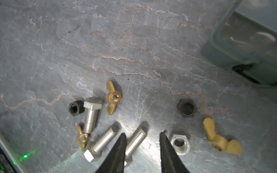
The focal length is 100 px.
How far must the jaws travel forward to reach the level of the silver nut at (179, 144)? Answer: 2.1 centimetres.
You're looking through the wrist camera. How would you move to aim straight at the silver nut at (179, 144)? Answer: Right: 5.3 centimetres; down: 4.2 centimetres.
